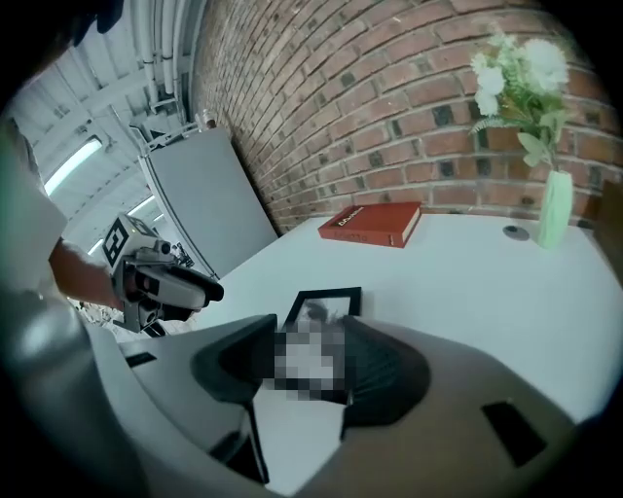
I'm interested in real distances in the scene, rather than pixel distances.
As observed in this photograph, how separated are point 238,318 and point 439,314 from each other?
14.14 inches

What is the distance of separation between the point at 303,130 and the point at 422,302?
60.4 cm

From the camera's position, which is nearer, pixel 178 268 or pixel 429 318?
pixel 429 318

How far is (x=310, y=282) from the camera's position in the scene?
0.30m

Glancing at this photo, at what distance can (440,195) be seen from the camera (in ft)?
0.93

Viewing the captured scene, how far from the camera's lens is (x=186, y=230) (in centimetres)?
67.7

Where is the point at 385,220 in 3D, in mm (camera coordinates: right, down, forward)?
(169, -60, 320)

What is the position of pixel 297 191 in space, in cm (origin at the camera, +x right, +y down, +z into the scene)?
(-7.6, -26.8, 69.2)

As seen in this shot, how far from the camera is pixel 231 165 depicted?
0.79 m

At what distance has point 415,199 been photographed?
0.34 m

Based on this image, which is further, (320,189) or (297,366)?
(320,189)

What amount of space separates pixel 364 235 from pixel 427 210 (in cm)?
19.8

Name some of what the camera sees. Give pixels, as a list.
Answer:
- pale green vase [555, 210]

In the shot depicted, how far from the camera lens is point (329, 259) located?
34.4 cm

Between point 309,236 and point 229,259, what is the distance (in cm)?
61.4

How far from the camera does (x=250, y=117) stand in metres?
0.59

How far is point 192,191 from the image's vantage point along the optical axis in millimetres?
671

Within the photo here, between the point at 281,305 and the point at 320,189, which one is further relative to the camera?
the point at 320,189
